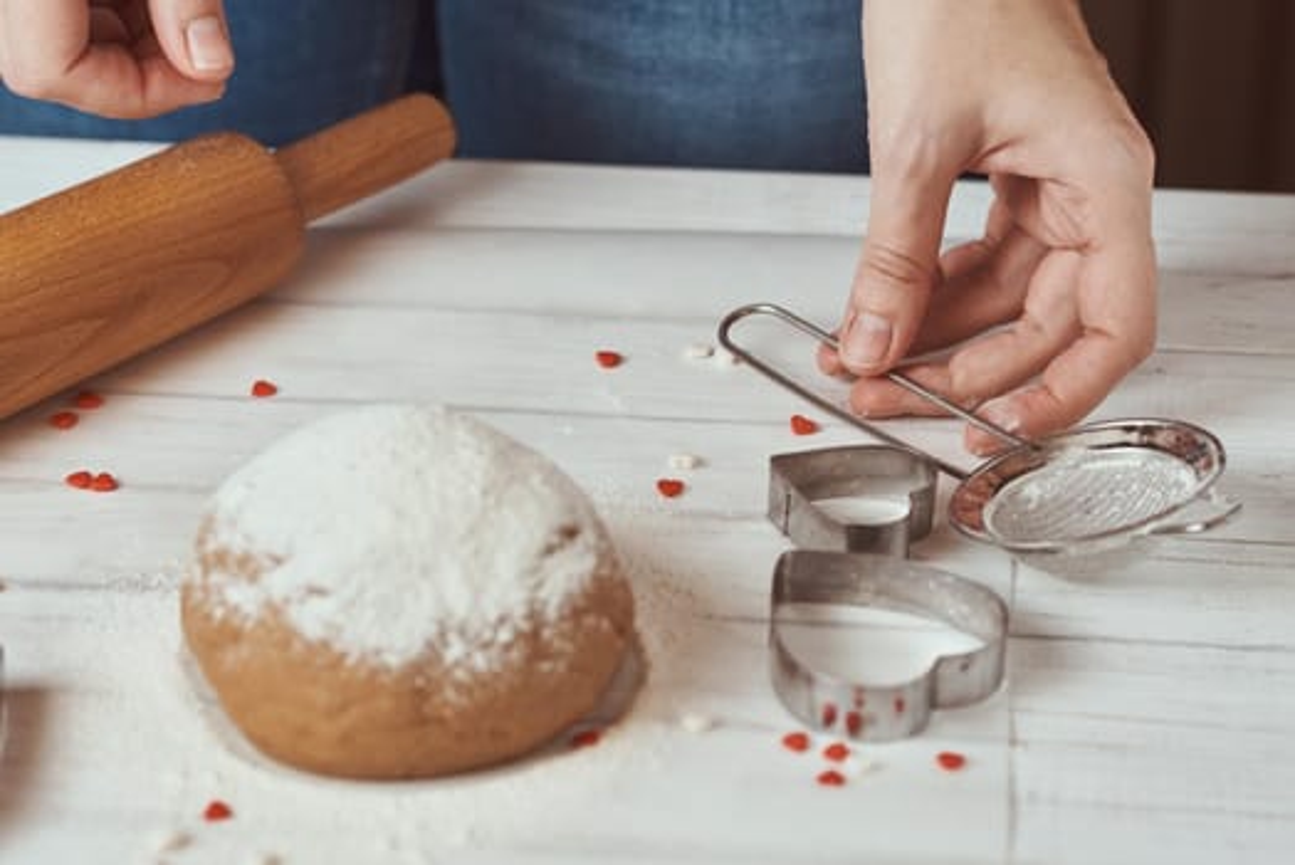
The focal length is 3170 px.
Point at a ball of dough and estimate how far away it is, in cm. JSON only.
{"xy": [404, 599], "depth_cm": 80.8}
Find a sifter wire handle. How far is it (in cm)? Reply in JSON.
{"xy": [814, 396], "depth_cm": 98.7}
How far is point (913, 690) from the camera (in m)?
0.82
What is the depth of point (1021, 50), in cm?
94.5
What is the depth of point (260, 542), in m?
0.83
